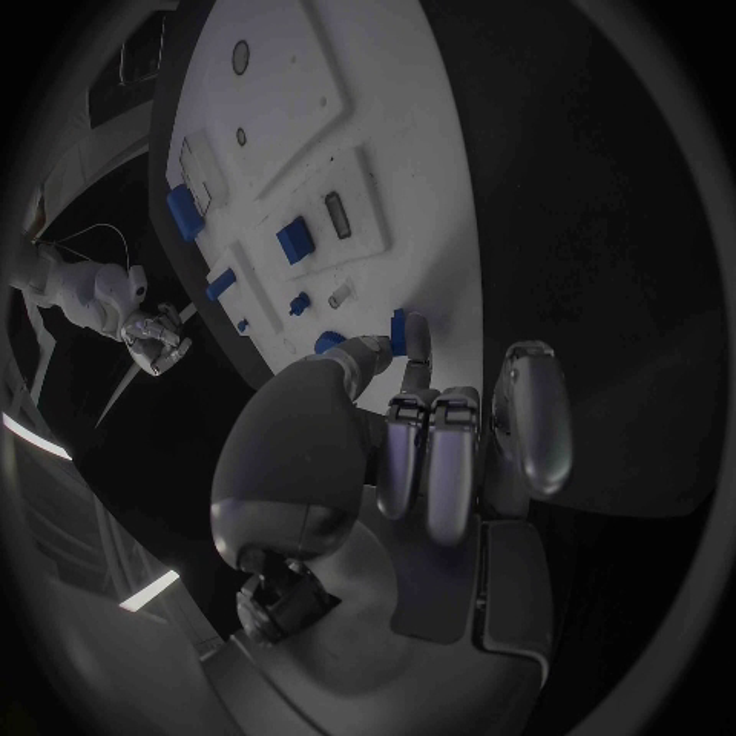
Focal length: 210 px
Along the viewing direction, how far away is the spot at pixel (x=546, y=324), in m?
0.096
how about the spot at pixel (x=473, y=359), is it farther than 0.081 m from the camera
Yep
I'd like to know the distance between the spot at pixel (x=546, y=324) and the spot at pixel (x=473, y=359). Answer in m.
0.054
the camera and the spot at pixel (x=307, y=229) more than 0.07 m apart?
Yep
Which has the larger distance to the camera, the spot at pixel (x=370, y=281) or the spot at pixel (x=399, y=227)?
spot at pixel (x=370, y=281)
